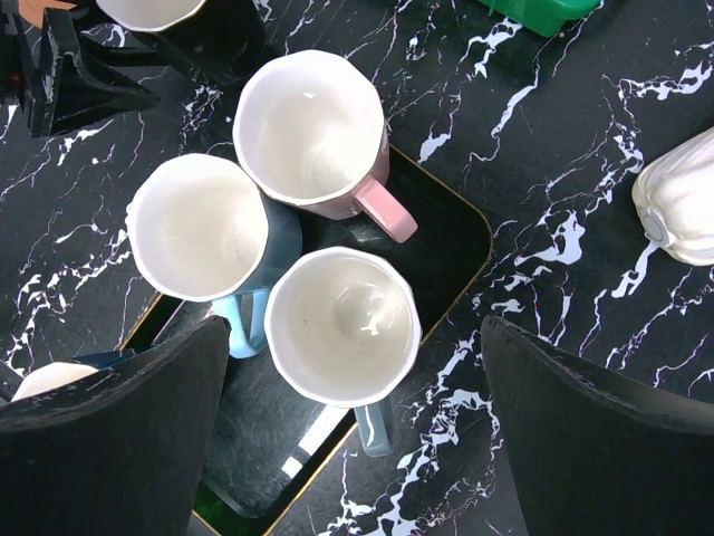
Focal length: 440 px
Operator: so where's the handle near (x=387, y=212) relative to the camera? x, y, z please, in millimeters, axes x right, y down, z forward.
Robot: (14, -33, 237)
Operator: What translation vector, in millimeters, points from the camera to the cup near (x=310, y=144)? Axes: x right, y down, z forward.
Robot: (-37, -94, 320)
